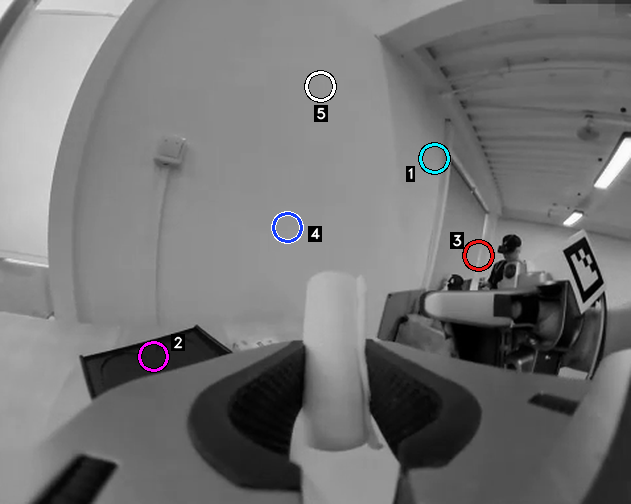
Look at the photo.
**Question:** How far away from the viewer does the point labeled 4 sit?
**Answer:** ~82.0 cm

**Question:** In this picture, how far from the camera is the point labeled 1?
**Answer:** ~149.2 cm

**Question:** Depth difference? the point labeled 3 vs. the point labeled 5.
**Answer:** ~307.6 cm

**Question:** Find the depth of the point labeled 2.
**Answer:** ~27.9 cm

